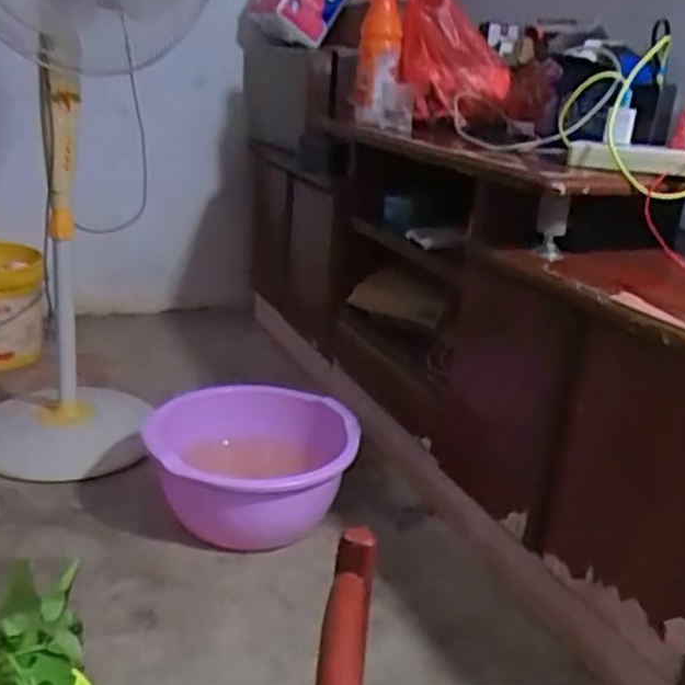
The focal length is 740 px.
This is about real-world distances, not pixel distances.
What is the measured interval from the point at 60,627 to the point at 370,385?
104.6 centimetres

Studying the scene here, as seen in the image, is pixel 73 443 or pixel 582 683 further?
pixel 73 443

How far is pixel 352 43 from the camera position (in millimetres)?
1832

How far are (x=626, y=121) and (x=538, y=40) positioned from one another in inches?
21.64

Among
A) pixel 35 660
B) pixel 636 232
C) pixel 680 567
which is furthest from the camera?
pixel 636 232

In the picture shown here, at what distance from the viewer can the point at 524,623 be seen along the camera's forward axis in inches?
43.98

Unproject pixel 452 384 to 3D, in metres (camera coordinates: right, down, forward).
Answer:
(0.213, 0.081, 1.434)

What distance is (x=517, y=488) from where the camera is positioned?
1274 mm

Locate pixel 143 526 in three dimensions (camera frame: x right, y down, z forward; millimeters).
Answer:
(-358, 331, 1318)

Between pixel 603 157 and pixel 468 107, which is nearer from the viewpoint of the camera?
pixel 603 157

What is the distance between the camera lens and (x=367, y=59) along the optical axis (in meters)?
1.443

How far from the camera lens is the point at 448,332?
138.2 centimetres

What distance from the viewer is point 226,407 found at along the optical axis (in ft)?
4.670

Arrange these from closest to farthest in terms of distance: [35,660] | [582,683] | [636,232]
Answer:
[35,660] → [582,683] → [636,232]

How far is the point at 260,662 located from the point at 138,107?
105.5 cm

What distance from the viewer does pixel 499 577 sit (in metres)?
1.189

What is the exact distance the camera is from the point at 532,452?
1221 mm

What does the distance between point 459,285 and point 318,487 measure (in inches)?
16.73

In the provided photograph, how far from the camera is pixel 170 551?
125.4 centimetres

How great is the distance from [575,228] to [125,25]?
807 mm

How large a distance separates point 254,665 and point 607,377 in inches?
25.09

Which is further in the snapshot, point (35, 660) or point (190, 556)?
point (190, 556)

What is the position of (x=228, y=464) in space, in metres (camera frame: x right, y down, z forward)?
(-0.215, 0.230, 1.387)
